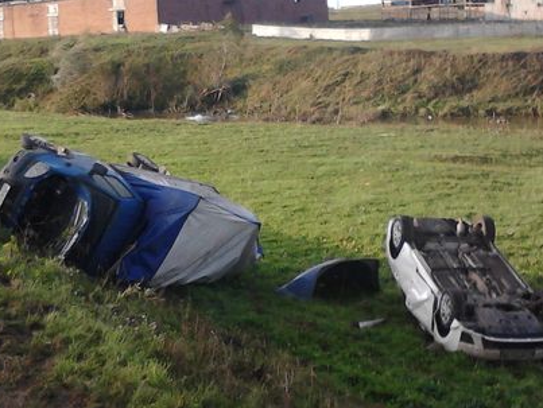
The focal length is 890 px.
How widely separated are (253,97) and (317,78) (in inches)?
141

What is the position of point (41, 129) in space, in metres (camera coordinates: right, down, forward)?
(-8.11, -2.61, 31.12)

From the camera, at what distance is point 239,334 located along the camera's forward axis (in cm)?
998

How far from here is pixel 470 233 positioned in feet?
41.1

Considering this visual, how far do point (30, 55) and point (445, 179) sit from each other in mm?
47842

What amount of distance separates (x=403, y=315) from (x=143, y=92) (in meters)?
41.9

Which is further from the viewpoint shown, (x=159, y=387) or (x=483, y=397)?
(x=483, y=397)

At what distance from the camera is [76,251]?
10407mm

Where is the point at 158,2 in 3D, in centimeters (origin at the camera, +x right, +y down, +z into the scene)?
(-835, -1483, 6596)

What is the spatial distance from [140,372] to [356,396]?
358 cm

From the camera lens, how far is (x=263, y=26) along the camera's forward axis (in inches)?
2550

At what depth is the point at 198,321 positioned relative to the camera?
9.39 metres

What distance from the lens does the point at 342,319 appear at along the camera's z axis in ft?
38.5

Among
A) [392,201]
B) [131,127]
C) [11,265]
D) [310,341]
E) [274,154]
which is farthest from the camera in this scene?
[131,127]

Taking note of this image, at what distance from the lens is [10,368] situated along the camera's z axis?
6177 millimetres

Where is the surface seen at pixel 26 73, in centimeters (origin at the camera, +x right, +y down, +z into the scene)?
(-1591, -848, 5746)

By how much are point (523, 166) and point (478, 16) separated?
164ft

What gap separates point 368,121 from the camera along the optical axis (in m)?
41.8

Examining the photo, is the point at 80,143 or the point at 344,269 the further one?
the point at 80,143

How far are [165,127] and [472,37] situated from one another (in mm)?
27435

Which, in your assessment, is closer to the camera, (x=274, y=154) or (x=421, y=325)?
(x=421, y=325)

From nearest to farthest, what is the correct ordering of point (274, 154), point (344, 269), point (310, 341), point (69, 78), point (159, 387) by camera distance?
point (159, 387)
point (310, 341)
point (344, 269)
point (274, 154)
point (69, 78)

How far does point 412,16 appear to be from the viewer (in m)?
74.2
